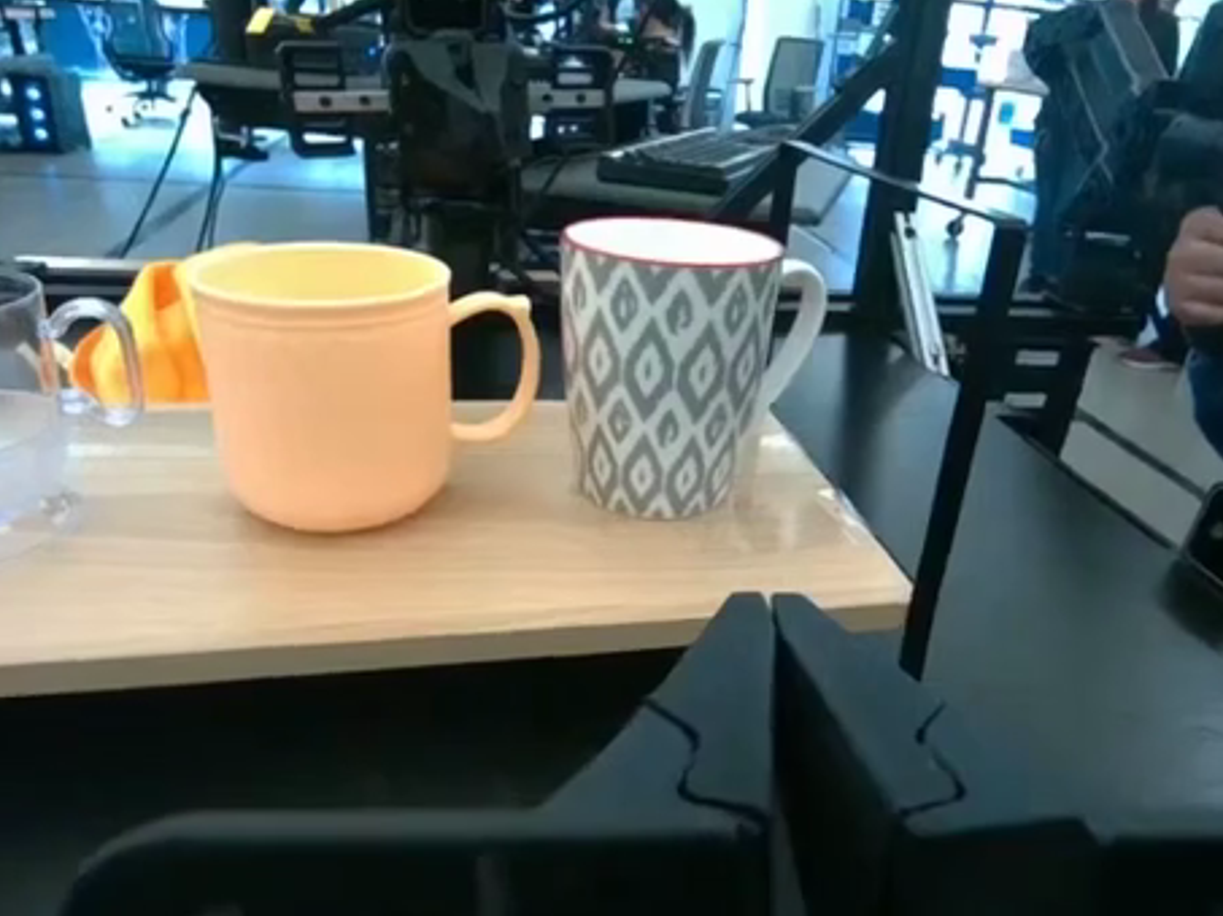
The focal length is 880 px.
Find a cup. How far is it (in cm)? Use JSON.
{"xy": [673, 285], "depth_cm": 30.0}
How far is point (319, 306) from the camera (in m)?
0.28
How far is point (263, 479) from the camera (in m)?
0.31
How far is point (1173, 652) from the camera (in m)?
0.38
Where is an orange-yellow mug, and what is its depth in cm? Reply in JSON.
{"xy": [325, 317], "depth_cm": 27.6}
